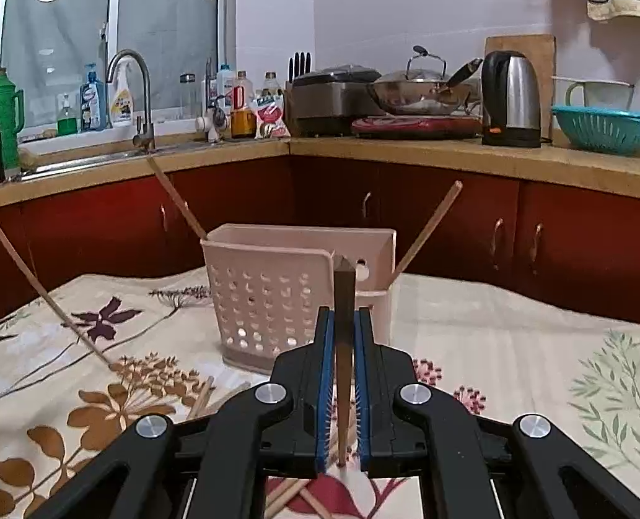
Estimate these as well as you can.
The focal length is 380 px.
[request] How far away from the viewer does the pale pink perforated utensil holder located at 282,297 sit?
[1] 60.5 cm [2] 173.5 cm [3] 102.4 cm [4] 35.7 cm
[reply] [4] 35.7 cm
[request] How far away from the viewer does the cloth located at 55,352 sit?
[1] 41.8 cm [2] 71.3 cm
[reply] [1] 41.8 cm
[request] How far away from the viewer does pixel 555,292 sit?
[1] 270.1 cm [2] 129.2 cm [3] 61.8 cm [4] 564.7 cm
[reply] [3] 61.8 cm
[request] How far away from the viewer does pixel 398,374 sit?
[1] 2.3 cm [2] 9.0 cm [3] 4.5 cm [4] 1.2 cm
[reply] [2] 9.0 cm
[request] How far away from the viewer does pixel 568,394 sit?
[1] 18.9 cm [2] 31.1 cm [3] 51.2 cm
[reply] [2] 31.1 cm
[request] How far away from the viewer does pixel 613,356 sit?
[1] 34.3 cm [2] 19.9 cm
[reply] [1] 34.3 cm
